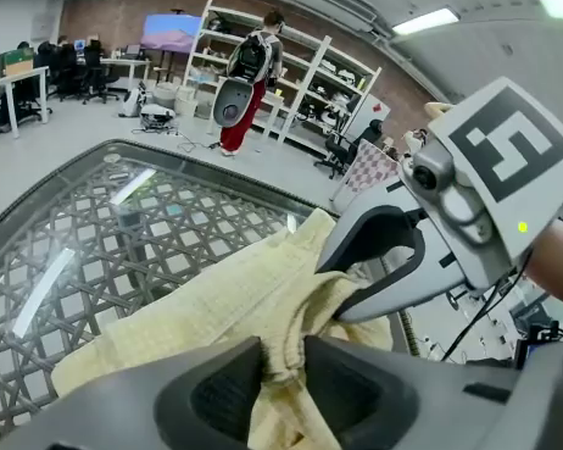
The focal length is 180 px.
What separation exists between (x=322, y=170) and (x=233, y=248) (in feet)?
9.969

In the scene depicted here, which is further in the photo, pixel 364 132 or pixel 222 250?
pixel 364 132

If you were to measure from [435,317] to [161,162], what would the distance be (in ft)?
7.522

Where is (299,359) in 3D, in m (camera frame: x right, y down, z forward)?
(0.011, 0.083, 0.096)

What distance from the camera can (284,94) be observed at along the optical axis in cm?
297.8

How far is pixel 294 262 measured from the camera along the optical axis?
213 mm

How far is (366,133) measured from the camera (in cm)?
276.3

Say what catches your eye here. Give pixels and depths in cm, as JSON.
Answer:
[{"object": "fabric", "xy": [212, 305], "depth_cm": 14.5}]

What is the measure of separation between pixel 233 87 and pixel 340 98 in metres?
2.304

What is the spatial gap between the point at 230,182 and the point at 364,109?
11.955ft

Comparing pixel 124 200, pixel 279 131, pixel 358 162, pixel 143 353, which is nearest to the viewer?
pixel 143 353

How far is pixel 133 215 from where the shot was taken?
20.6cm

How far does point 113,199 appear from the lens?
208 millimetres

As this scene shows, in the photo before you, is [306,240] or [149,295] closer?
[149,295]

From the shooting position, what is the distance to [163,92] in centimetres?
219.3

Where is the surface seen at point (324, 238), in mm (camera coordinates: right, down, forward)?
(57, 17, 237)

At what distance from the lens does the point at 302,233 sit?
0.797ft

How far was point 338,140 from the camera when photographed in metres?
3.139
